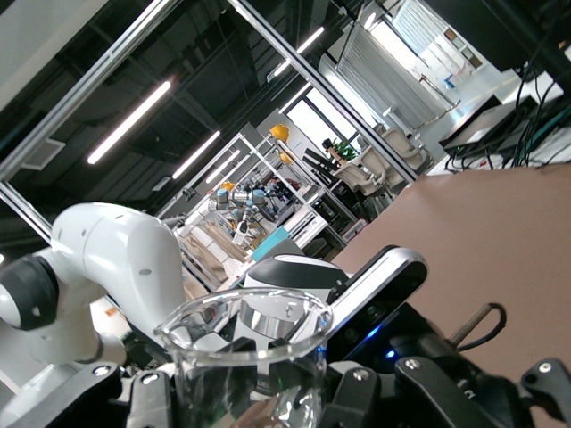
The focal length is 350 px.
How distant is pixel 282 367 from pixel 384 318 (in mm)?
148

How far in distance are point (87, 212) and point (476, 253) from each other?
0.63 meters

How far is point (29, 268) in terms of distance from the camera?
0.48 meters

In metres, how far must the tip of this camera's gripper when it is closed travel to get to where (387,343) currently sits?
0.12

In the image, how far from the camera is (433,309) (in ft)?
1.92

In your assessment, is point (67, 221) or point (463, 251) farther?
point (463, 251)

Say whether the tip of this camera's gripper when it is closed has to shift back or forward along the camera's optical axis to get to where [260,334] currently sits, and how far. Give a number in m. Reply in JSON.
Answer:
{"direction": "back", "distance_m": 0.021}

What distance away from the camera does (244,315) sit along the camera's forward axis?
0.15m

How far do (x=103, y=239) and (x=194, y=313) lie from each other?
0.36m

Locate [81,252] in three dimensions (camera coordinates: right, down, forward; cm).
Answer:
(-27.0, 4.9, 45.0)

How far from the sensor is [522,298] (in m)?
0.45

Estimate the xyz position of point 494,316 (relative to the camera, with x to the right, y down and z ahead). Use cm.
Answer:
(27.9, 13.7, 46.0)

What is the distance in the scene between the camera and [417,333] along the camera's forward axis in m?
0.24

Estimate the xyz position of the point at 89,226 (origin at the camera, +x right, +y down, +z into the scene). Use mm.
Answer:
(-262, 15, 455)

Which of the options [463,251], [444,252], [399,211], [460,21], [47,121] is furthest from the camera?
[47,121]

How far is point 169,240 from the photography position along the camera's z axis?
0.47 metres

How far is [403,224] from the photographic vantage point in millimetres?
1034

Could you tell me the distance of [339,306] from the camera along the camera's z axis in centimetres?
23.0

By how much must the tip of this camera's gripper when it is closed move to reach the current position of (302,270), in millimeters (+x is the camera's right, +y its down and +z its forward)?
(24, -10, 147)

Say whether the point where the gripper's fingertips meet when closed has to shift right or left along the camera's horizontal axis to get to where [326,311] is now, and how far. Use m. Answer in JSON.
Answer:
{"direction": "right", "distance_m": 0.026}

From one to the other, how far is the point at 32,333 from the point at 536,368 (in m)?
0.69

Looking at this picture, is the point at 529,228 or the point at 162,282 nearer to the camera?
the point at 162,282

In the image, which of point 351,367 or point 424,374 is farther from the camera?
point 351,367

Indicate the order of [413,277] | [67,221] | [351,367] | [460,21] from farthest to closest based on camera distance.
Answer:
[460,21] > [67,221] > [413,277] > [351,367]

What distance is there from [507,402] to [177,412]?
182 millimetres

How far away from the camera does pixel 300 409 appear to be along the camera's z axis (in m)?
0.09
